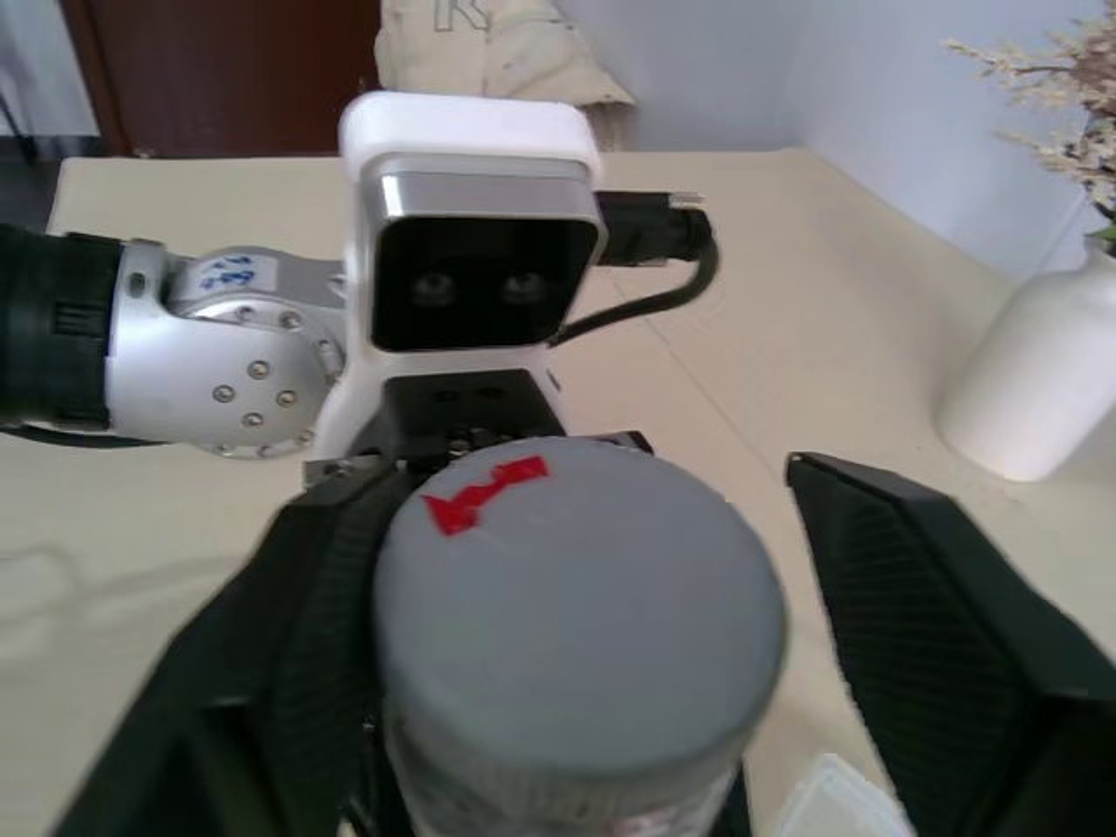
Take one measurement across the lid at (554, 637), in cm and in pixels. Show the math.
True size ≈ 4.4 cm
Endpoints: (375, 637), (785, 637)
Size in pixels = 785 - 375 = 410 px
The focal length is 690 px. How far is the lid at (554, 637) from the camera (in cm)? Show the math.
Distance = focal length × true size / size in pixels = 690 × 4.4 / 410 = 7.4 cm
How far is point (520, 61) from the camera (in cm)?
113.2
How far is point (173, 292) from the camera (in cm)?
18.6
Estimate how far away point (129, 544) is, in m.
0.308
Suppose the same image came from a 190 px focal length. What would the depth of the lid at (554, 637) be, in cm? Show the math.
Distance = focal length × true size / size in pixels = 190 × 4.4 / 410 = 2.0 cm
